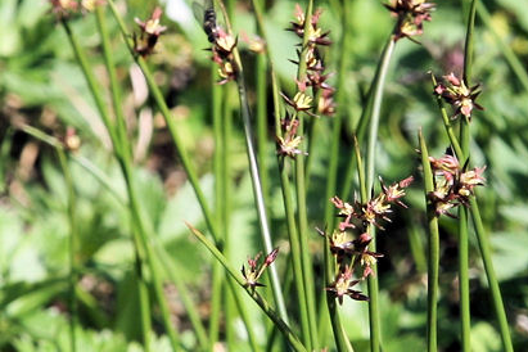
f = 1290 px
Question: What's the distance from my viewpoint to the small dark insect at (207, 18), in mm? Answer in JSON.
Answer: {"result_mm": 236}

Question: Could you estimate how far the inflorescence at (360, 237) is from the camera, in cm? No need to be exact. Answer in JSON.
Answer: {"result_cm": 22}

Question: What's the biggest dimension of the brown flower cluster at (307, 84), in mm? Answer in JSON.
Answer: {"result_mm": 27}

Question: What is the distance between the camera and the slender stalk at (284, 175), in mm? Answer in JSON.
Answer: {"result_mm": 239}

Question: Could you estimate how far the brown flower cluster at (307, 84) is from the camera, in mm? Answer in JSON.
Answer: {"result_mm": 232}

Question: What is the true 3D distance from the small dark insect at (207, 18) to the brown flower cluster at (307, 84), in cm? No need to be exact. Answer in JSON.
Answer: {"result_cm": 2}

